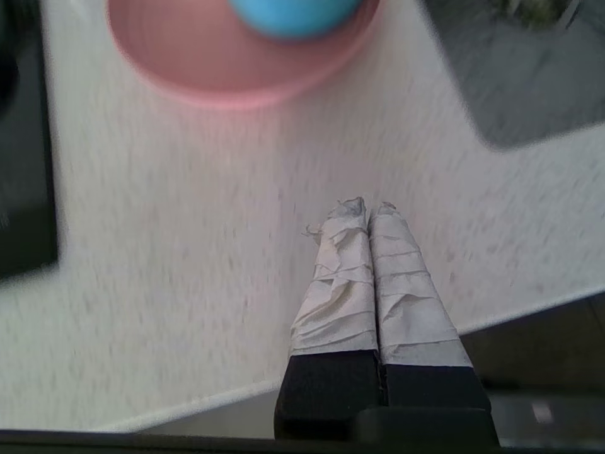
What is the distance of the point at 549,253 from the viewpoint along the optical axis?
239 mm

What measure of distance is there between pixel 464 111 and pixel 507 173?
52 millimetres

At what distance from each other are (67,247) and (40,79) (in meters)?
0.138

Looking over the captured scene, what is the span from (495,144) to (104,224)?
0.888ft

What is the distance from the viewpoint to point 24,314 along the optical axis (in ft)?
0.901

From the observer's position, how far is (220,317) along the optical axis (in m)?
0.258

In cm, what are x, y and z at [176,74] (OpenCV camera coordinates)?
(-8.8, -10.8, 29.3)

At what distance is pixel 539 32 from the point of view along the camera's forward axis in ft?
0.933

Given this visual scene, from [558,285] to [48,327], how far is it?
0.323 m

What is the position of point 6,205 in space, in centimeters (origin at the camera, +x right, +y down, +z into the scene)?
(-20.6, -1.5, 29.2)

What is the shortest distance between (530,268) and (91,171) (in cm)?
30.2

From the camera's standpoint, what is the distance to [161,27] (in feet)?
1.021

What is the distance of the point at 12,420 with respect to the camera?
257mm

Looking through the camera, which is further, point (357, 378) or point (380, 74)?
point (380, 74)

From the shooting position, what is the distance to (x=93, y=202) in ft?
0.954

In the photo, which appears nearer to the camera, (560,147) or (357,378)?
(357,378)

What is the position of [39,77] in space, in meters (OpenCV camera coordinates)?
(-0.200, -0.114, 0.320)

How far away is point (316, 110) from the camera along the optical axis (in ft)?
0.948

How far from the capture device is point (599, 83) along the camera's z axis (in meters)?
0.268

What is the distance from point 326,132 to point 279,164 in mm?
40
